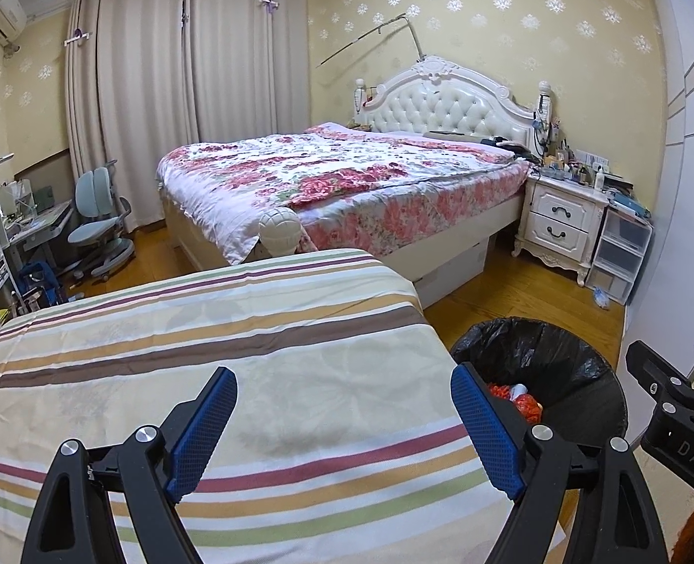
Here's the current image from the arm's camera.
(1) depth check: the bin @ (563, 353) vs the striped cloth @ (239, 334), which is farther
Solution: the bin
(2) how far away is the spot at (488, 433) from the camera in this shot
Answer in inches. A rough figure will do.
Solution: roughly 3 in
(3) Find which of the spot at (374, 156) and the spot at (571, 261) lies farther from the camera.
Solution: the spot at (571, 261)
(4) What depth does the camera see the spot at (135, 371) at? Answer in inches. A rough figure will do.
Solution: roughly 10 in
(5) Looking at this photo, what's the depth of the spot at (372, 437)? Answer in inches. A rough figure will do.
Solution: roughly 8 in
